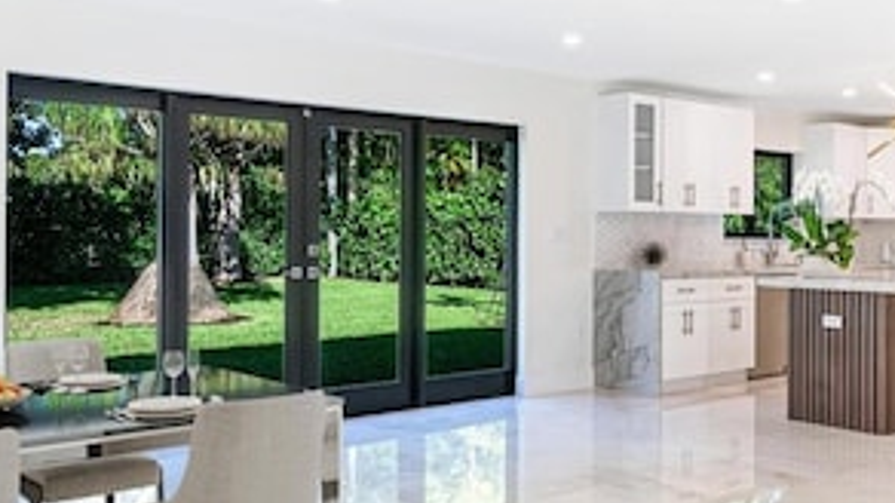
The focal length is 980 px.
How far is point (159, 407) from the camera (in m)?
2.791
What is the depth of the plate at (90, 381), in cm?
325.2
